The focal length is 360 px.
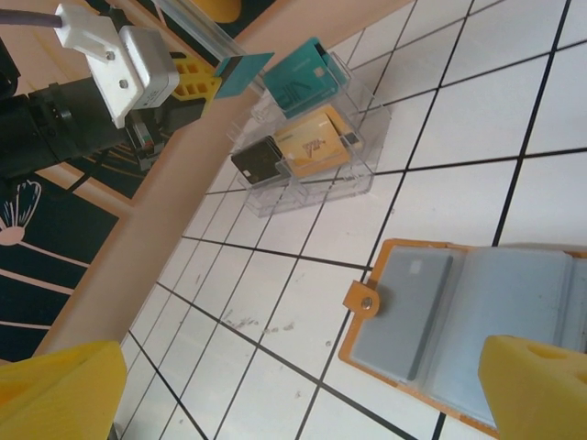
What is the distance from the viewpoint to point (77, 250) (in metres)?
0.672

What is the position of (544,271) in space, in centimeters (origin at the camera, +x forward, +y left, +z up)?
(19.1, -13.4, -2.6)

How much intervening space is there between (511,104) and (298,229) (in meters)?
0.236

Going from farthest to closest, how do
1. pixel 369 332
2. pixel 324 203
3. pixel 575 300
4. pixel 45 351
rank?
pixel 45 351 → pixel 324 203 → pixel 369 332 → pixel 575 300

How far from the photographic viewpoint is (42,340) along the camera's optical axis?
644mm

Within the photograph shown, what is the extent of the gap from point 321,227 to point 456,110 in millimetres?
170

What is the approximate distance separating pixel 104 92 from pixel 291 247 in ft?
0.779

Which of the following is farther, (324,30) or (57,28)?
(324,30)

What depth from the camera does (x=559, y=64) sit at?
26.7 cm

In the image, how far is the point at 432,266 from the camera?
250mm

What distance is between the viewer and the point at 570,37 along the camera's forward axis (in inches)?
10.76

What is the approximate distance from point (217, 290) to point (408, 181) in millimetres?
294

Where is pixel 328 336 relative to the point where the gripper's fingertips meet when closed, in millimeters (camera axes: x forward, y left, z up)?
(207, -27, -59)

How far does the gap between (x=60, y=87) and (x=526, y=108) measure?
1.172 feet

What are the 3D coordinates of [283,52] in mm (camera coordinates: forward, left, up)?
(758, 20, 360)

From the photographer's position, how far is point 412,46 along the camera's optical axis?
44.0cm

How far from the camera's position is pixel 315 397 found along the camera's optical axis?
10.94 inches

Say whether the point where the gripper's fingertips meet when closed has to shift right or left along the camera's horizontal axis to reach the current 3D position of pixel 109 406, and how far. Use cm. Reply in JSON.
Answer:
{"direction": "left", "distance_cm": 4.7}

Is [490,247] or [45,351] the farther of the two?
[45,351]

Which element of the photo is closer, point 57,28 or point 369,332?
point 57,28

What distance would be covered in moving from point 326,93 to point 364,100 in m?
0.105

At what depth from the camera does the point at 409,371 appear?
0.223 m

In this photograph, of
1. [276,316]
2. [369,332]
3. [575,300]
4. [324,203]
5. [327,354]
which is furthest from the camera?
[324,203]

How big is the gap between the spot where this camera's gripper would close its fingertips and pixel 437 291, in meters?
0.172

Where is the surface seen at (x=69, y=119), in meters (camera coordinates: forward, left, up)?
(0.276, 0.172, 0.080)

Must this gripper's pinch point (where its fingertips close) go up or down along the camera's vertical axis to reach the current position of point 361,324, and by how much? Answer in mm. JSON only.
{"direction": "down", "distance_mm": 41}

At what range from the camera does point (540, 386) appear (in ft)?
0.232
